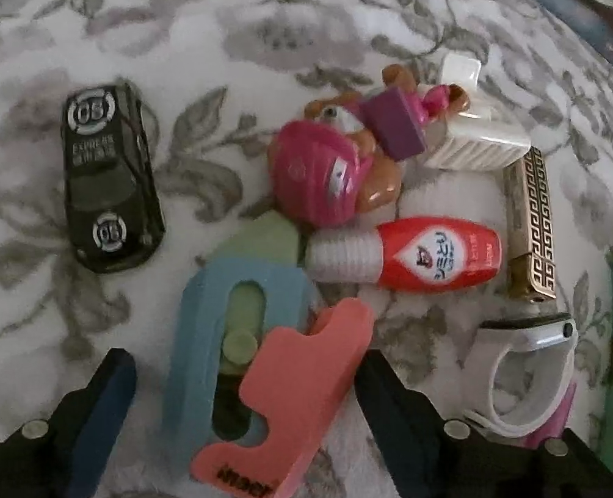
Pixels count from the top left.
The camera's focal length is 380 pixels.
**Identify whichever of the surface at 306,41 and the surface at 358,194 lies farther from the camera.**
surface at 306,41

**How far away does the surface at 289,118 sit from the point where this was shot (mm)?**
153

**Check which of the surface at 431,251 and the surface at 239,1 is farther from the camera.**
surface at 239,1

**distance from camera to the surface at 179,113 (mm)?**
142

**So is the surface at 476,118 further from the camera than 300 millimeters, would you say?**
nope

